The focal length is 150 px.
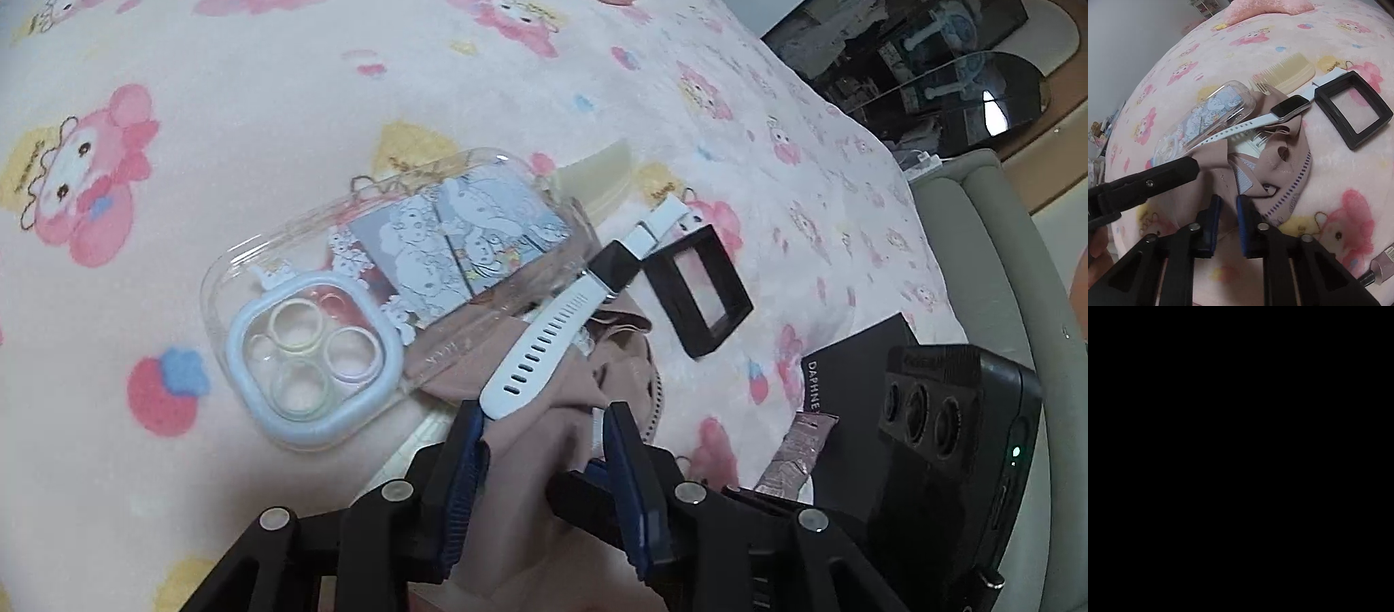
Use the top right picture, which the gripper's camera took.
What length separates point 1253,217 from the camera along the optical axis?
8.6 centimetres

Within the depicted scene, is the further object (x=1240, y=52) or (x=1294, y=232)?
(x=1240, y=52)

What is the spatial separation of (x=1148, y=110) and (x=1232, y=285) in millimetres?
358

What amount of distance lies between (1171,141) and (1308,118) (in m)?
0.17

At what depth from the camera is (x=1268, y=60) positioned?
0.591 ft

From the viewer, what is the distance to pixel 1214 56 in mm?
246

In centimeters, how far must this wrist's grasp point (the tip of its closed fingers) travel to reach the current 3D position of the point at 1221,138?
5.8

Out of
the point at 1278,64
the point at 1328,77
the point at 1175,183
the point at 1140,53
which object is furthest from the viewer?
the point at 1140,53

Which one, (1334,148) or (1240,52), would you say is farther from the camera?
(1240,52)

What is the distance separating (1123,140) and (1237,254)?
0.39m

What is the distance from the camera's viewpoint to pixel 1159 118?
0.23 metres

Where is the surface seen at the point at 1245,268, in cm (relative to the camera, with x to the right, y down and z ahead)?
(0.6, 9.9, 9.7)

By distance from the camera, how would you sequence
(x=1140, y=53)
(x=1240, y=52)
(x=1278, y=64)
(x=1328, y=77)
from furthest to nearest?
1. (x=1140, y=53)
2. (x=1240, y=52)
3. (x=1278, y=64)
4. (x=1328, y=77)

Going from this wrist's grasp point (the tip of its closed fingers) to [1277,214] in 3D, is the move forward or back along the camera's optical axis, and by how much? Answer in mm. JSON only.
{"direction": "back", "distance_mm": 23}

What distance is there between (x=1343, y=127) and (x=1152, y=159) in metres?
0.25

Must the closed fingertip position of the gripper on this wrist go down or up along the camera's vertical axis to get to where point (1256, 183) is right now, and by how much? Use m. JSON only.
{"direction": "up", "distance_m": 0.020}

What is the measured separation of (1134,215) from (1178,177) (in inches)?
6.88

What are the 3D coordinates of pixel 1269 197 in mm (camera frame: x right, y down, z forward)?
(23, 35, 110)

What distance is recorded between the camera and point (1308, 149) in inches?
4.62

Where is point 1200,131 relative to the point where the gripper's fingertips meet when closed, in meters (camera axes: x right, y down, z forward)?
(-0.035, -0.068, 0.031)

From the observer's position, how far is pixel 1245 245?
0.212 ft

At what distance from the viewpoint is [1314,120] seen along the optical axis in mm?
129

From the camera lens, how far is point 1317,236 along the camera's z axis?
0.296 ft

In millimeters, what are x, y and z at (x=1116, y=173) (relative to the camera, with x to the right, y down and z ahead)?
(-300, 46, 255)

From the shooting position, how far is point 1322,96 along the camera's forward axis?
0.393ft

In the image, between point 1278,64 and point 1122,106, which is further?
point 1122,106

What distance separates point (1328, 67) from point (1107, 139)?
1.43 meters
